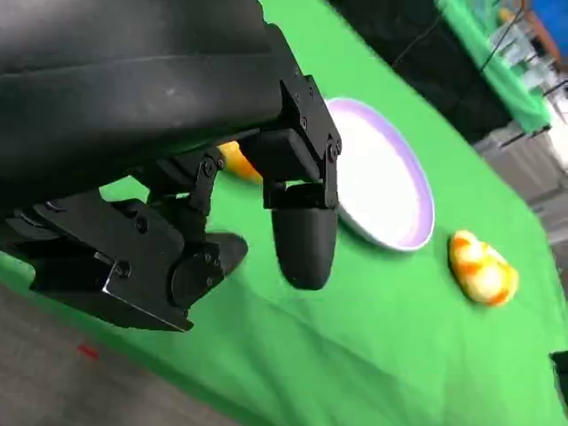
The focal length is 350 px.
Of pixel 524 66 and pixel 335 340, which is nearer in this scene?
pixel 335 340

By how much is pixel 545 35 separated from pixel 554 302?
29.31 inches

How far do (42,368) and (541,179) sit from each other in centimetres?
166.9

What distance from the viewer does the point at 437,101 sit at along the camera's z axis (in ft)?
3.380

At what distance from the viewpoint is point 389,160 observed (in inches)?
18.21

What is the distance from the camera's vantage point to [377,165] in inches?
17.54

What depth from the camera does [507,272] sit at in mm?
440

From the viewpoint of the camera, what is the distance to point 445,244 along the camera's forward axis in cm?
47.0

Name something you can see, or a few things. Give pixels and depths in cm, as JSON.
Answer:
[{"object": "plate", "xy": [382, 177], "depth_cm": 43.9}]

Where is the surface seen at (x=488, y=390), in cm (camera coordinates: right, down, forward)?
(22.0, 19.5, 38.0)

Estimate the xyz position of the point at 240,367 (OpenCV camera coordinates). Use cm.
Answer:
(-3.2, 10.2, 23.0)

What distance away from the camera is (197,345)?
8.66 inches

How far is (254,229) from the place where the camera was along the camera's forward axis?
0.948 feet

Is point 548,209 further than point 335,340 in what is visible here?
Yes

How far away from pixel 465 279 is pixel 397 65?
764mm

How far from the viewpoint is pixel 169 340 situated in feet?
0.693

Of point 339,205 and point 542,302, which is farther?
point 542,302

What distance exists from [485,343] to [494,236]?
9.06 inches
